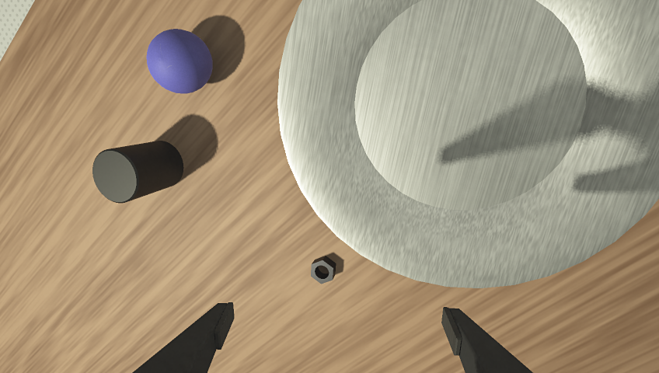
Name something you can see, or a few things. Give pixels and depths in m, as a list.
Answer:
- plate [474,130]: 0.226 m
- ball [179,61]: 0.229 m
- nut [320,275]: 0.274 m
- cylinder [137,170]: 0.242 m

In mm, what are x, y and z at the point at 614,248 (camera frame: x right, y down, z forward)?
(168, 36, 224)

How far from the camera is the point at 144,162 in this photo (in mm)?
250

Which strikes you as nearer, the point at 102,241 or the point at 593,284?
the point at 593,284

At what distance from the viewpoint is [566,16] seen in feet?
0.66

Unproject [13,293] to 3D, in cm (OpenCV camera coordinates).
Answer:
(-30.7, 10.4, 37.0)

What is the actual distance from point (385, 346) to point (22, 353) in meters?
0.37

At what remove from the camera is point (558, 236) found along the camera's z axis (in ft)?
0.72

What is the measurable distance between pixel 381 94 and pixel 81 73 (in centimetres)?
23.2

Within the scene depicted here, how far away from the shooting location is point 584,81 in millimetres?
206

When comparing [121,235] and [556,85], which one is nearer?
[556,85]

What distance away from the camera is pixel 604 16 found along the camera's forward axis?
0.632 ft

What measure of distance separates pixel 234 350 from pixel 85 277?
0.15 metres

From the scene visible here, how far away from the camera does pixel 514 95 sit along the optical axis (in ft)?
0.71

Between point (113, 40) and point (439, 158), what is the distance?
0.810ft

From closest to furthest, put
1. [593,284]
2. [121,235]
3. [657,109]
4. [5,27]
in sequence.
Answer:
[657,109] → [593,284] → [121,235] → [5,27]

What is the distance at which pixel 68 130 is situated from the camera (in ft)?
1.01

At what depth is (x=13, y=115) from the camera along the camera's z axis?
0.32 meters
